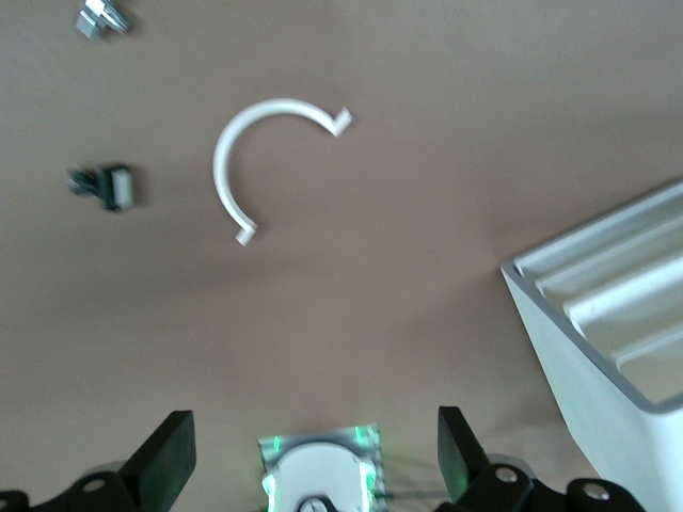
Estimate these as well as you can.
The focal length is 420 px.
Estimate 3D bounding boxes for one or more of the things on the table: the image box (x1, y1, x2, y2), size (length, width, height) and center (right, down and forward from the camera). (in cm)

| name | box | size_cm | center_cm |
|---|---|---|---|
| white curved plastic part | [213, 98, 352, 245] | [19.1, 9.8, 2.2] | [-8.8, -11.5, 46.9] |

